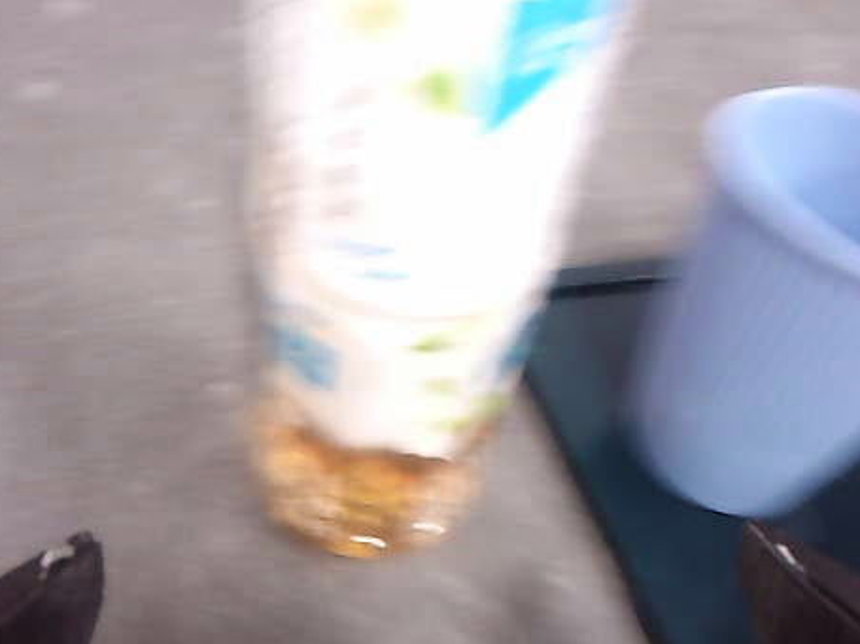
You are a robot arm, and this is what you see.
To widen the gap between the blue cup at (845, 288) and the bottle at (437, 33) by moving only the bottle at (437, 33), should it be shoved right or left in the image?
Left

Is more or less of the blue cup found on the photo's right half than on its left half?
More

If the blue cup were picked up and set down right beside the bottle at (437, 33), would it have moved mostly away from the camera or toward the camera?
Toward the camera

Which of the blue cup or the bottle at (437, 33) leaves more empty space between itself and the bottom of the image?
The bottle

